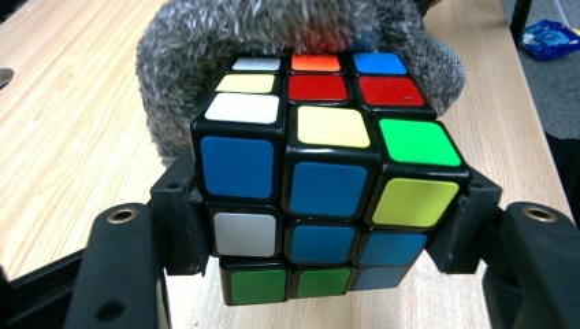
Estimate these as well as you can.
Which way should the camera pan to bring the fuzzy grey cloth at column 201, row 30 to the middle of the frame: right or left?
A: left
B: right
A

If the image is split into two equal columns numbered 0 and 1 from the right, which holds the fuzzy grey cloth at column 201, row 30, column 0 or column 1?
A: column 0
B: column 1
B

